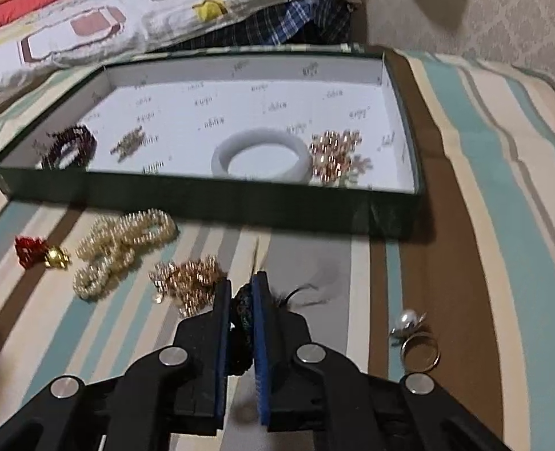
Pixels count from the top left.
From the viewpoint of this photo, pixel (228, 30) is 0.757m away.
When pixel (252, 263) and pixel (394, 181) are compared by distance to the camera, the closer is pixel (252, 263).
Pixel (78, 132) and pixel (498, 65) differ in depth, and the closer of them is pixel (78, 132).
